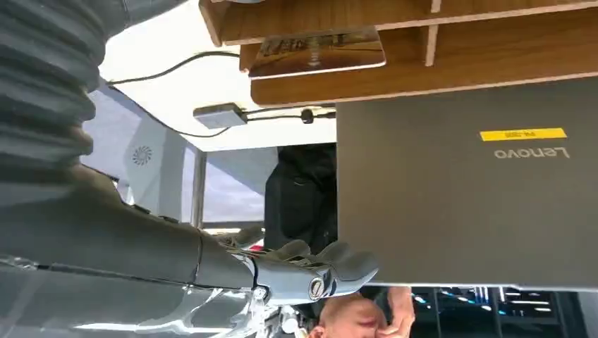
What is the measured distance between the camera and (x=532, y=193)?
0.26 m

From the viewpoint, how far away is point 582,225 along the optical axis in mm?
237

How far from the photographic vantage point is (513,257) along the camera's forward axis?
0.763 feet

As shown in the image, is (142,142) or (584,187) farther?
(142,142)

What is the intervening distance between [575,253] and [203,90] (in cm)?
42.4

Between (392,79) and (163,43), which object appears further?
(163,43)

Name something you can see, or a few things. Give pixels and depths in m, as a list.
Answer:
- card (317,51): 0.128 m

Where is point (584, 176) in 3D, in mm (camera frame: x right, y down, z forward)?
(244, 4, 259)

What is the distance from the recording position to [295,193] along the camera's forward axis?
73.8 cm

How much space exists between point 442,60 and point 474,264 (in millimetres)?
164

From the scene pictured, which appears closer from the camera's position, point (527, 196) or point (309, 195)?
point (527, 196)

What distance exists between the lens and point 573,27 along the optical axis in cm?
14.7

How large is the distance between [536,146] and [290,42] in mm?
266

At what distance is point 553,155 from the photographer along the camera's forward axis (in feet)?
0.90

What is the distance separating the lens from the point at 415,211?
0.27 m

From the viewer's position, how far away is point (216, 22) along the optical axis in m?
0.14

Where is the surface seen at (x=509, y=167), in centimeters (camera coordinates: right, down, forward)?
(19.0, -0.3, 27.4)

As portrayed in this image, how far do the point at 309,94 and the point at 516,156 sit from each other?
0.749 ft
